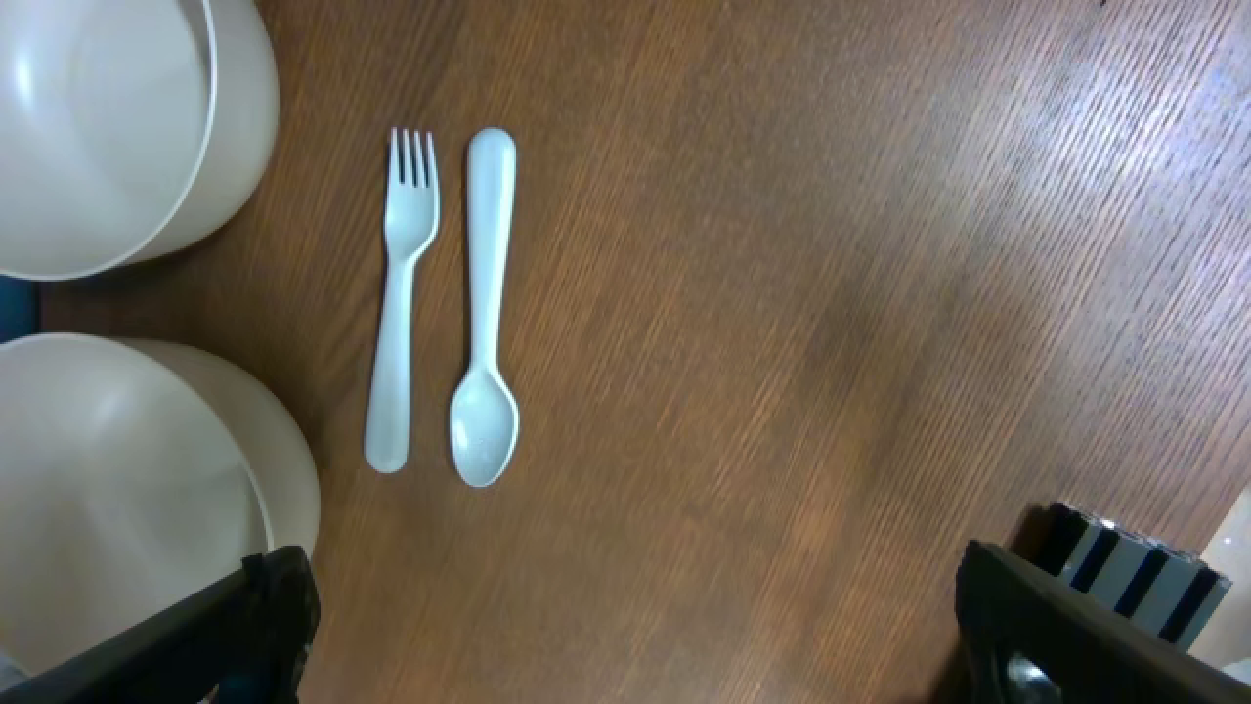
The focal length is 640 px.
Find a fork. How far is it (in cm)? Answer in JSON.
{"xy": [411, 223], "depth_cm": 28.8}
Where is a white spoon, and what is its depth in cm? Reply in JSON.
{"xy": [483, 407], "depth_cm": 29.5}
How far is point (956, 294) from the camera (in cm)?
26.8
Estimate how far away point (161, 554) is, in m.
0.338
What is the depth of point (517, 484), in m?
0.308
